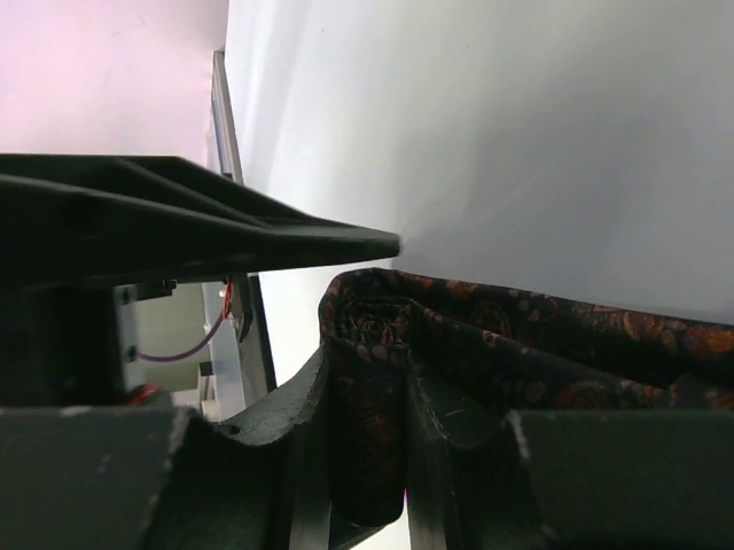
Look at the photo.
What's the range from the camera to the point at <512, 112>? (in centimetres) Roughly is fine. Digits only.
11

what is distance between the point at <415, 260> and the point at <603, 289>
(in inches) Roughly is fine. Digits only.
3

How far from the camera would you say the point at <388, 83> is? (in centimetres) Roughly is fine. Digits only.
17

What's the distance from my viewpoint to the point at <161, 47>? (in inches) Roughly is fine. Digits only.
24

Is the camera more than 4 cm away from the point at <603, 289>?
Yes

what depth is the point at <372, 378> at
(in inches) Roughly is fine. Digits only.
4

